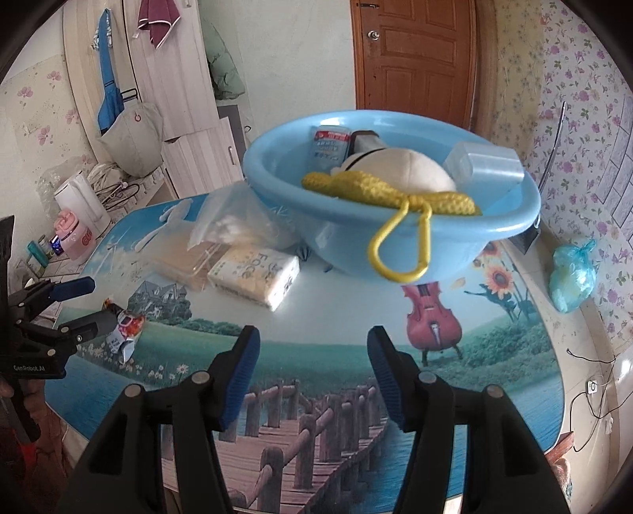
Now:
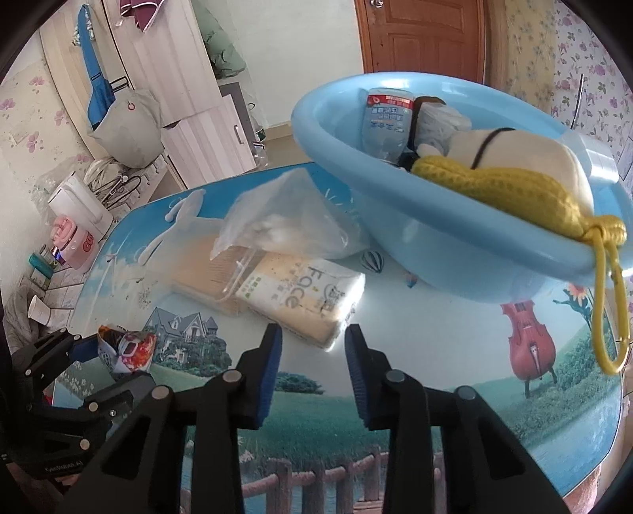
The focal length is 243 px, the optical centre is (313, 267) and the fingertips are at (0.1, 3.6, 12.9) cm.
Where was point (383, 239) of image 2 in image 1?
[303, 234]
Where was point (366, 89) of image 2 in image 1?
[316, 126]
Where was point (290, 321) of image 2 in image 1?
[244, 286]
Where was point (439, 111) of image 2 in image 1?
[366, 141]
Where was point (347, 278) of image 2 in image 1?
[284, 259]
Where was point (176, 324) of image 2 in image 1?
[157, 291]
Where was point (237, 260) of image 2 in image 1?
[206, 250]
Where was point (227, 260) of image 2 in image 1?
[199, 248]
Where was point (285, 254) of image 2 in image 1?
[242, 245]
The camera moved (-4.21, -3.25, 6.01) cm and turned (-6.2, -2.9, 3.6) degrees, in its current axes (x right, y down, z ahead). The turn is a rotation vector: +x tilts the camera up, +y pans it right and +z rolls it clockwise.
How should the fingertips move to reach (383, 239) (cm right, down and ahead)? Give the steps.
Match in image 1: (303, 234)
Lens distortion: small
Corrected for the turn = (303, 234) rotated by (6.2, 2.9, -3.6) degrees = (312, 207)
Shift in x = 312 − 383 = -71 px
Pixels from centre = 312 − 313 = -1 px
Depth = (focal length × move right − pixels from centre × move ahead) / shift = (243 × (-4.21) − (-1) × 6.01) / (-71) = (-1023.03 − (-6.01)) / (-71) = -1017.02 / (-71) = 14.3 cm
Right of the camera ≈ 4.3 cm
Down from the camera ≈ -1.7 cm
From the fingertips = (right, down, depth) − fingertips = (4.3, -1.7, 14.3) − (0.1, 3.6, 12.9) = (4.2, -5.3, 1.4) cm
Between the fingers? no
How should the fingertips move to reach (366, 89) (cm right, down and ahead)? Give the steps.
Match in image 1: (316, 126)
Lens distortion: too large to triangulate
Depth by eye ≈ 16.9 cm
Right of the camera ≈ 4.7 cm
Down from the camera ≈ -15.7 cm
From the fingertips = (right, down, depth) − fingertips = (4.7, -15.7, 16.9) − (0.1, 3.6, 12.9) = (4.6, -19.3, 4.0) cm
Between the fingers? no
